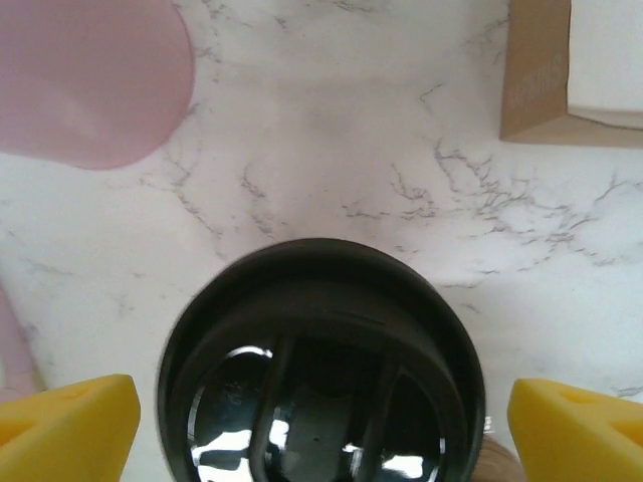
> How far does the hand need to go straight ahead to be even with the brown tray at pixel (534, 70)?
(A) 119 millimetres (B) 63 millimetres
A
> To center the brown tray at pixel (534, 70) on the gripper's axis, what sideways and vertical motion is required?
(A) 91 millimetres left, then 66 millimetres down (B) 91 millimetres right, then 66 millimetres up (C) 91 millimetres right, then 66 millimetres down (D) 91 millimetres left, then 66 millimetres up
B
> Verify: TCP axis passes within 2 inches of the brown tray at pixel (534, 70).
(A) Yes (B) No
B
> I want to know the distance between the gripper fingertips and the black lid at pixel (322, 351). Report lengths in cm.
1.3 centimetres
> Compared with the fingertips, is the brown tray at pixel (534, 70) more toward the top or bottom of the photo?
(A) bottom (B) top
B
